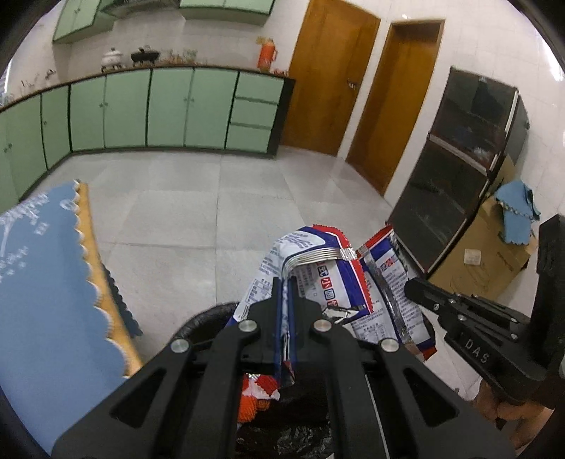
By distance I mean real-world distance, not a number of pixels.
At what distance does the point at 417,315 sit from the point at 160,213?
1135mm

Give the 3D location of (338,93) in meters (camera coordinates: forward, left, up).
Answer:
(2.059, -0.623, 1.578)

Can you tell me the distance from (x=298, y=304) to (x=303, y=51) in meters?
2.488

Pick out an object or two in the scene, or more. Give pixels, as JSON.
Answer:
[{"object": "blue scalloped cloth", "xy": [42, 282]}]

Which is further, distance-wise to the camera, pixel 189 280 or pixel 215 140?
pixel 215 140

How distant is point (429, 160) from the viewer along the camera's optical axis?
3.224 feet

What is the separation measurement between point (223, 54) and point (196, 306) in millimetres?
2208

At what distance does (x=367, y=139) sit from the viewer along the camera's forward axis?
2.329 metres

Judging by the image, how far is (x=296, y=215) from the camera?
1269mm

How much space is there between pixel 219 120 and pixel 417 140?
1659 millimetres

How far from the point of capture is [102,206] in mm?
899

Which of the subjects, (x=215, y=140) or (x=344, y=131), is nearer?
(x=215, y=140)

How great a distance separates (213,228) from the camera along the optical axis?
3.296 feet

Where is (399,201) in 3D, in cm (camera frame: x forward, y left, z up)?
(122.4, -72.8, 19.0)

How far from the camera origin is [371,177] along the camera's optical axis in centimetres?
219.8

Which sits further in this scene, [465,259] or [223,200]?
[223,200]

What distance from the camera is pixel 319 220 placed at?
128.3 centimetres

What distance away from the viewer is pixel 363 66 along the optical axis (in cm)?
185.4
